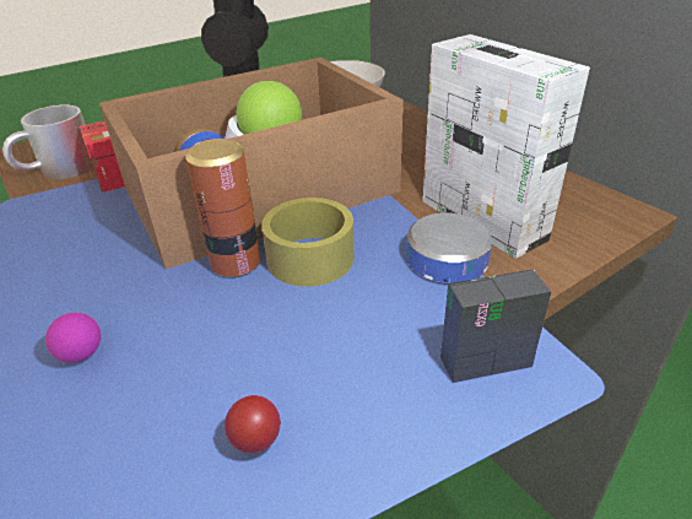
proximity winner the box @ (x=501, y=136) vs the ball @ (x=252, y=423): ball
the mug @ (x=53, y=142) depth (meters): 0.709
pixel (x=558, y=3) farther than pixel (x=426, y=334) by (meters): 0.298
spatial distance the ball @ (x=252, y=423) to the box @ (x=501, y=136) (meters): 0.347
